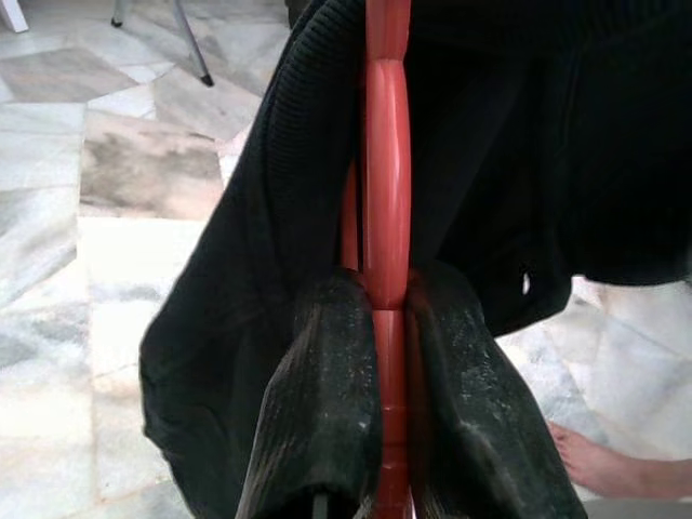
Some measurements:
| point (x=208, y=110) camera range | 119.2 cm |
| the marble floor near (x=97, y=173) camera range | 98.5 cm |
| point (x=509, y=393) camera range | 5.8 cm |
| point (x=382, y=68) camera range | 7.8 cm |
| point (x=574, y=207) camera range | 14.8 cm |
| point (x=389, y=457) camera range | 7.2 cm |
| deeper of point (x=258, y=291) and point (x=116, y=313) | Point (x=116, y=313) |
